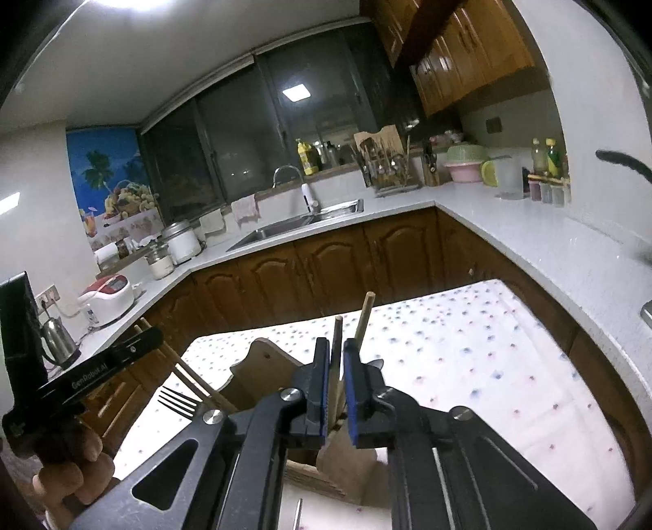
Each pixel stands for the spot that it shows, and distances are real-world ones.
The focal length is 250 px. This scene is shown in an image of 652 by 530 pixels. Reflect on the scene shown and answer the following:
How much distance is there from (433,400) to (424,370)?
5.7 cm

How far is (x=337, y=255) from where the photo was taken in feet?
4.020

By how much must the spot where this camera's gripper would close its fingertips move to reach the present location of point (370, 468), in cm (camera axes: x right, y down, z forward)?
(4.0, 16.1, 7.7)

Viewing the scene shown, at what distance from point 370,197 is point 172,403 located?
1559mm

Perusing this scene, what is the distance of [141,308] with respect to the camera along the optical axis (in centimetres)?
95.3

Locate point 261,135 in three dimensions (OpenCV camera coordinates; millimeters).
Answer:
(-537, -1101, 1643)

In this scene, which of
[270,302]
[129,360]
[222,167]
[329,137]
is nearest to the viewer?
[129,360]

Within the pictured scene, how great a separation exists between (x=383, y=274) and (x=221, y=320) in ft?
3.434

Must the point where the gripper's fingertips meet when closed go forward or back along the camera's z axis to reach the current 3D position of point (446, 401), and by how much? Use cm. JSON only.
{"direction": "forward", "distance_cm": 13.9}

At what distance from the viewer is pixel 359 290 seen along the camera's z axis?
1298 millimetres

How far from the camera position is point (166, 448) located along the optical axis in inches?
1.83

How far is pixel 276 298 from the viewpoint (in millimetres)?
1379

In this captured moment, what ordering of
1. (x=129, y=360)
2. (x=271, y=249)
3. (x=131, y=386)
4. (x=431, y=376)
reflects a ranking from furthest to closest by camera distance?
1. (x=271, y=249)
2. (x=131, y=386)
3. (x=431, y=376)
4. (x=129, y=360)

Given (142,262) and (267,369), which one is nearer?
(267,369)

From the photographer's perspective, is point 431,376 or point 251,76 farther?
point 251,76

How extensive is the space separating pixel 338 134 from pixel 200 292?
1422 millimetres

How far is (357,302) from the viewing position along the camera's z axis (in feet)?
4.368

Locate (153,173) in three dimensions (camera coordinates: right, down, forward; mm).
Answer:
(-1680, -997, 1764)

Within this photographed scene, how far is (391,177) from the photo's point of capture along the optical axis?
1.345 metres

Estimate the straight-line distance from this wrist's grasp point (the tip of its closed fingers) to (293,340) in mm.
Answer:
386

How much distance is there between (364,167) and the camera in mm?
1351

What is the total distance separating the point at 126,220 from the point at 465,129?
2.691 m

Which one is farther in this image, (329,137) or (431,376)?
(329,137)

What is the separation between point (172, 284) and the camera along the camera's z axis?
120.1 centimetres

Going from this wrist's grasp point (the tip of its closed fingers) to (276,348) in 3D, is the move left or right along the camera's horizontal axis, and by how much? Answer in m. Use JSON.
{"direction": "left", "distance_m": 0.045}

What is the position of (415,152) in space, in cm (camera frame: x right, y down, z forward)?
(51.8, -78.6, 135.1)

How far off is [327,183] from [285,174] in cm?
34.9
